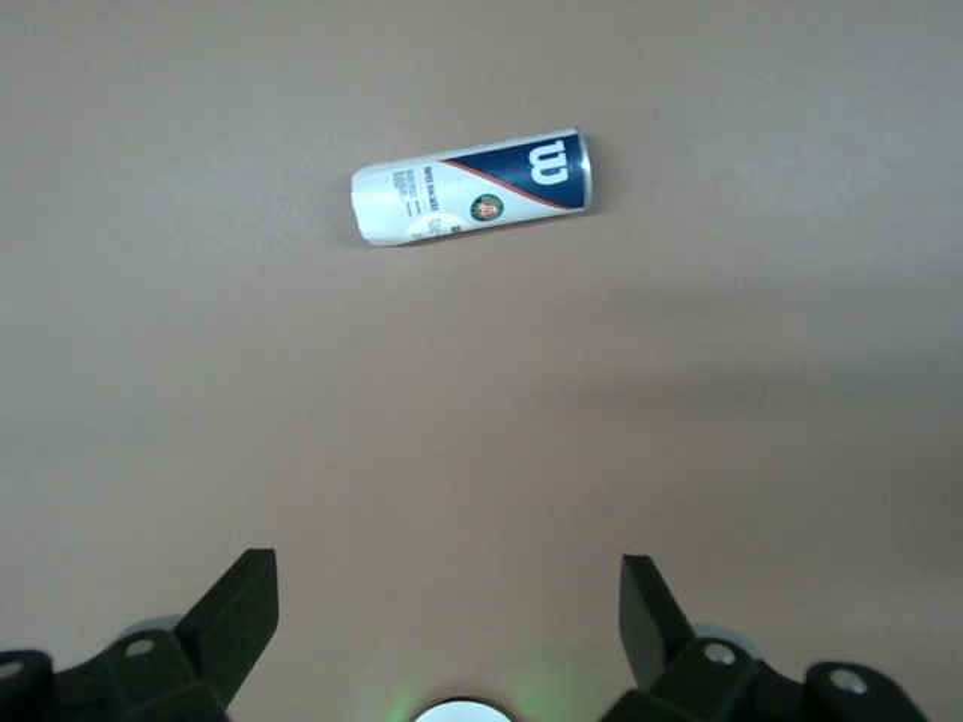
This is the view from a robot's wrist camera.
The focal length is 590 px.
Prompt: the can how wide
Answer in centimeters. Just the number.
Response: 7.0

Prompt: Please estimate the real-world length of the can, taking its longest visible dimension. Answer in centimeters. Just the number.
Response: 21.1

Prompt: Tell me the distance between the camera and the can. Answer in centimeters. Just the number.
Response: 50.5

